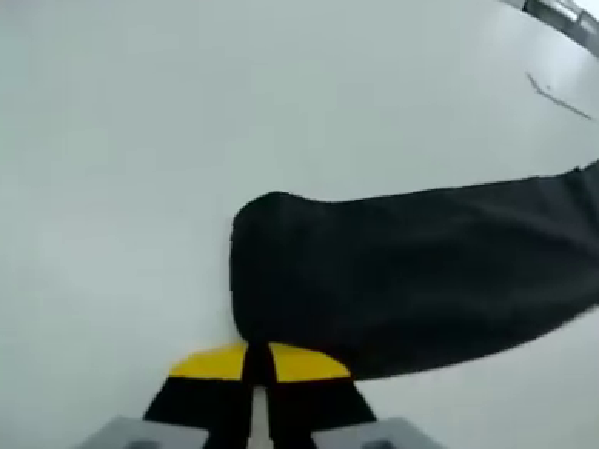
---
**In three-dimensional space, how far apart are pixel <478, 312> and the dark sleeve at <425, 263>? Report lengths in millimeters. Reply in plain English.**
My estimate is 40 mm.

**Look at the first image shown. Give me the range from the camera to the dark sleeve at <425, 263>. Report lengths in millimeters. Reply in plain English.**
I'd estimate 156 mm.

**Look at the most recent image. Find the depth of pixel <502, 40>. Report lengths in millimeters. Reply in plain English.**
Roughly 414 mm from the viewpoint.

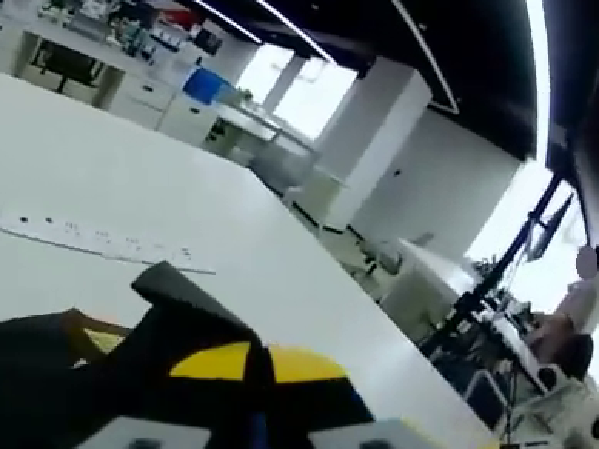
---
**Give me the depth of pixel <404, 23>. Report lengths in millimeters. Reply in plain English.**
3293 mm.

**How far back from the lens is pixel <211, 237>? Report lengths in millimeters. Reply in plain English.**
That's 541 mm.

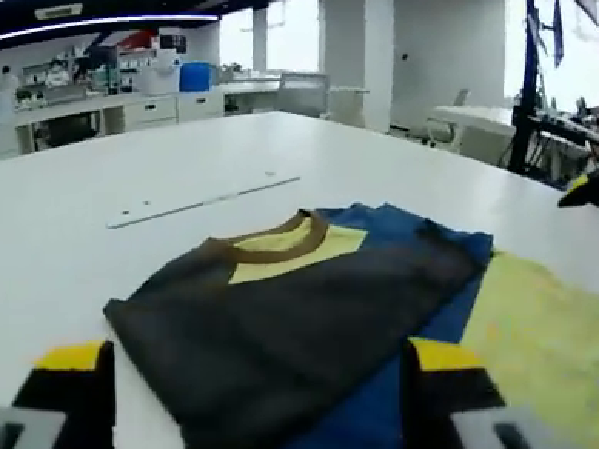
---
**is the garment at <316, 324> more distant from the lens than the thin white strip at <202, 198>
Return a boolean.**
false

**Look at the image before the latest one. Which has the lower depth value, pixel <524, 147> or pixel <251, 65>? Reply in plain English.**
Pixel <524, 147>, by the look of it.

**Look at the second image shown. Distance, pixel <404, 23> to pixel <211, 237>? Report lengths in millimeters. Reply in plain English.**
~3975 mm

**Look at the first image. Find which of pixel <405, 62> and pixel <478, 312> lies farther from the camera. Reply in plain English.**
Pixel <405, 62>, I'd say.

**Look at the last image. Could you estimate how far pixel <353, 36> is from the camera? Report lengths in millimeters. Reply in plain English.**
Somewhere near 3922 mm.

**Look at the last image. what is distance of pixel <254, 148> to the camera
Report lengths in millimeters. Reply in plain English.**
About 667 mm.

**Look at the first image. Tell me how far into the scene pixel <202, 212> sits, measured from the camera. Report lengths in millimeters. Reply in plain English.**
167 mm.

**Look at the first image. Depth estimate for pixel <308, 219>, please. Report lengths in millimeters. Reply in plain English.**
Its depth is about 160 mm.

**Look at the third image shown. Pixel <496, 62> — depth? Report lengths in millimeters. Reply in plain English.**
Close to 3630 mm.

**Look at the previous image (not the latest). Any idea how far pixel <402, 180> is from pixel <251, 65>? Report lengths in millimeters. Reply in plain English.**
Around 3527 mm, point to point.

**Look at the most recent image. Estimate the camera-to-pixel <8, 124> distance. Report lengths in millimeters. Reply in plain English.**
Estimated at 1370 mm.

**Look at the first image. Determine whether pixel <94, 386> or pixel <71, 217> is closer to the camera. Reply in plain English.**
It's pixel <94, 386>.

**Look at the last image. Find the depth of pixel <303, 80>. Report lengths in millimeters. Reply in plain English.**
About 2647 mm from the camera.

